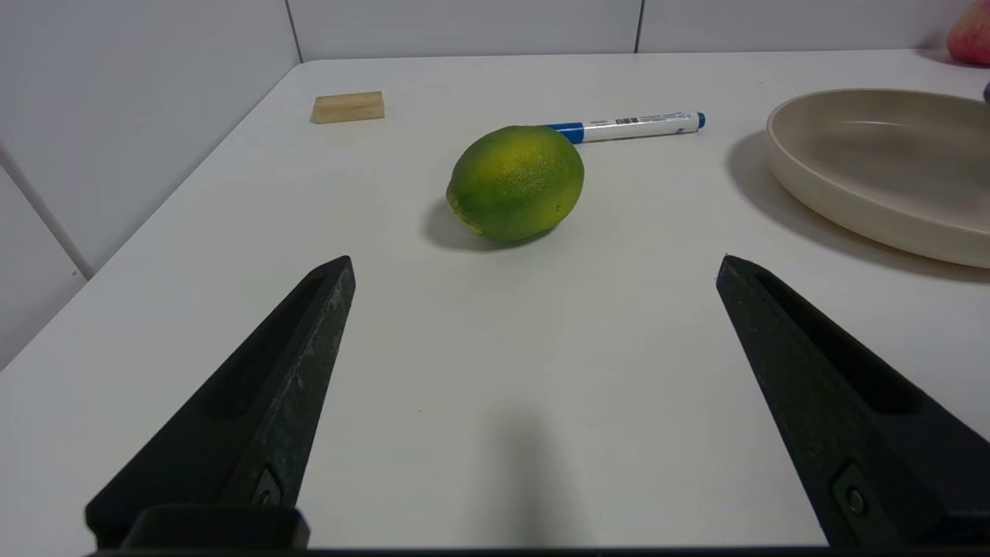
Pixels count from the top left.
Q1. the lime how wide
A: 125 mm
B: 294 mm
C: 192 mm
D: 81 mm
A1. D

